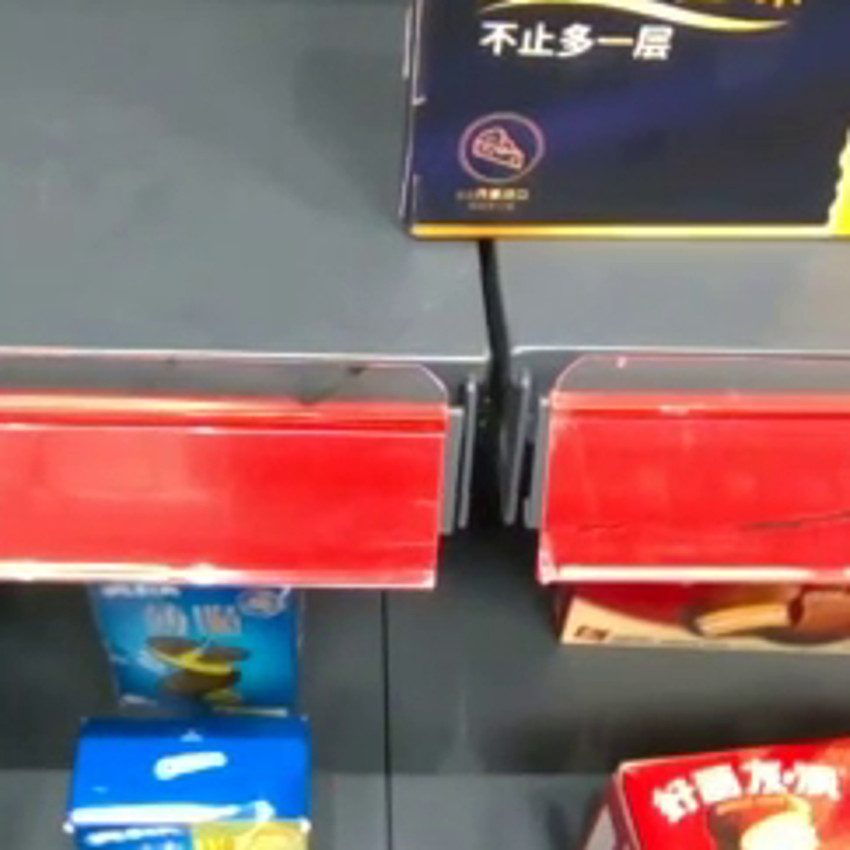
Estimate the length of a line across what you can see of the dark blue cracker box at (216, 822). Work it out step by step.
Physical span ≈ 9.3 cm
Endpoints: (68, 822), (309, 822)
Span in pixels = 309 - 68 = 241 px
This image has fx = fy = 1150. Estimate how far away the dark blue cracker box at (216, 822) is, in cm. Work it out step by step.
Depth = focal length × physical span / span in pixels = 1150 × 9.3 / 241 = 44.4 cm
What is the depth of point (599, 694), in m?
0.62
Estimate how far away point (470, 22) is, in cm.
20.7
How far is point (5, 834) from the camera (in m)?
0.55
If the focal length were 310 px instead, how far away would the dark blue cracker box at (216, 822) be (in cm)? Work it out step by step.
Depth = focal length × physical span / span in pixels = 310 × 9.3 / 241 = 12.0 cm
